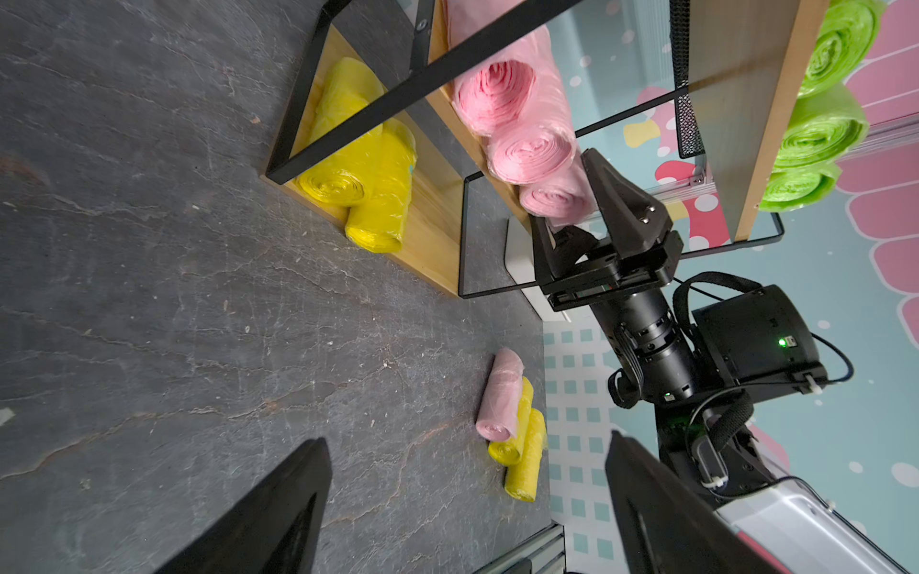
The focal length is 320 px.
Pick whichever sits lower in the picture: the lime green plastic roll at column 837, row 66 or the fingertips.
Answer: The fingertips
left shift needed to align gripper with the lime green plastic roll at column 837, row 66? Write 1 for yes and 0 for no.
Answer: 0
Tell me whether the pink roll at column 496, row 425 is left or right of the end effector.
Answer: Right
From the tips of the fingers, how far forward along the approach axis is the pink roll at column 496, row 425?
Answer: Approximately 0.252 m
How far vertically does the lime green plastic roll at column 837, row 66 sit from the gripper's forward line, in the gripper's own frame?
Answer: Up 0.107 m
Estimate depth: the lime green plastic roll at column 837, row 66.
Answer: Approximately 0.187 m
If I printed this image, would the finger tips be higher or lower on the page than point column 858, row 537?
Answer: Higher
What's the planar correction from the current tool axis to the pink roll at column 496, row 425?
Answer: Right 0.046 m, down 0.287 m
